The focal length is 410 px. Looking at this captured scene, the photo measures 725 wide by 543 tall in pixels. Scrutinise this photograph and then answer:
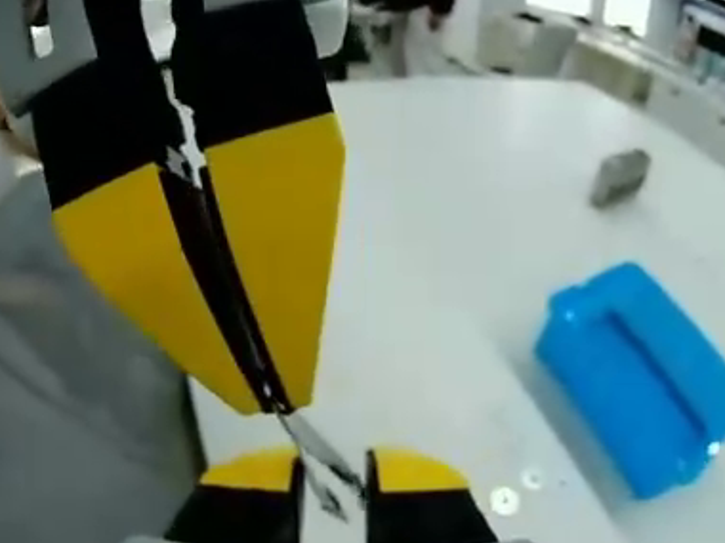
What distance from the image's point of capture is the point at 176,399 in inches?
9.84

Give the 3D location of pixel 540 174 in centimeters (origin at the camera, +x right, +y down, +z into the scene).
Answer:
(25.2, -13.2, 51.4)

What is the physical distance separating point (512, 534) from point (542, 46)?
1.813 meters

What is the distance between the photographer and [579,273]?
1.192ft

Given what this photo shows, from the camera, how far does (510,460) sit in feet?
0.745

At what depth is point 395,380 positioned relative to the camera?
0.891 ft

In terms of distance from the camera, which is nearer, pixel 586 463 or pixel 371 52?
pixel 586 463

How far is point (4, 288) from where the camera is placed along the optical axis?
0.527 feet

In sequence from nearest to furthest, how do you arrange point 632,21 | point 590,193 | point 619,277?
point 619,277
point 590,193
point 632,21

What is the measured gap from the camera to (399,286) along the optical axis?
0.340 m

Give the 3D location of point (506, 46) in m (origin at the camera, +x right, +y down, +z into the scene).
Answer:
(1.436, -2.137, 3.276)

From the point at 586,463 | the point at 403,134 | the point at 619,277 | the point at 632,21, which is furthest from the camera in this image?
the point at 632,21

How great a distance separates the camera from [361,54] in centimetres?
211.3

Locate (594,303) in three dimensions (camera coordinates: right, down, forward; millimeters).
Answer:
(196, 30, 300)

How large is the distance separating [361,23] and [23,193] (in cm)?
219.1

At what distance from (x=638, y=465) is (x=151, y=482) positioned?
0.308 m

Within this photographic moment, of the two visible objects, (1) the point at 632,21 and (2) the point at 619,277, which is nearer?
(2) the point at 619,277

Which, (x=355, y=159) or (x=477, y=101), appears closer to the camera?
(x=355, y=159)

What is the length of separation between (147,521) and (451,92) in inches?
33.03

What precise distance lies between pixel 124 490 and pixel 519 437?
0.836ft

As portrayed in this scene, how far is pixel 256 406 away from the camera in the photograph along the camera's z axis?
0.063 m

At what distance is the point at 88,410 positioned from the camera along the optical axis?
0.202 m

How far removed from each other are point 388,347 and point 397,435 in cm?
7.1
